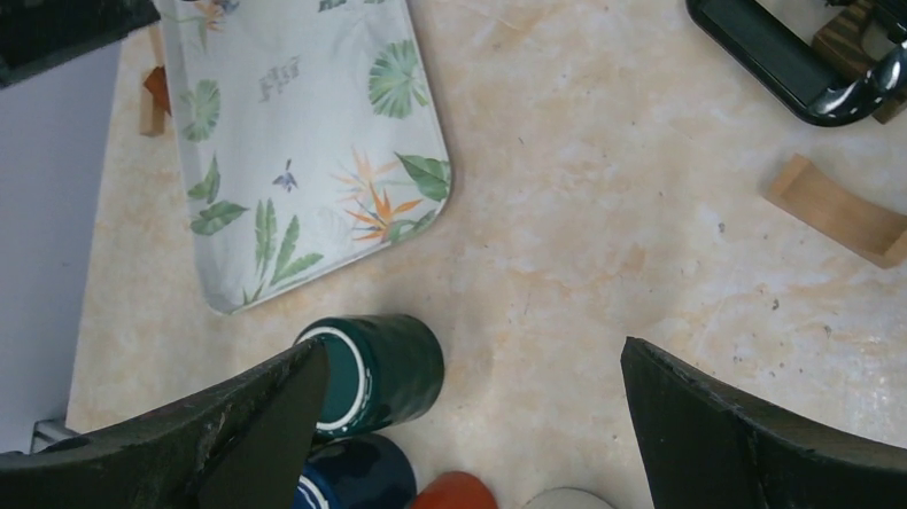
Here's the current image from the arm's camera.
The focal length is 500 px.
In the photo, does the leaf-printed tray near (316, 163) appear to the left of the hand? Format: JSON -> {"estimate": true}
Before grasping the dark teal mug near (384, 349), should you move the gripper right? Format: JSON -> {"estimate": false}
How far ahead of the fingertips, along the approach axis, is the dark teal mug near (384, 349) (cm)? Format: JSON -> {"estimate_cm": 10.1}
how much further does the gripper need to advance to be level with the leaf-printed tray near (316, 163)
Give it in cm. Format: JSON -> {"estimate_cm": 29.9}
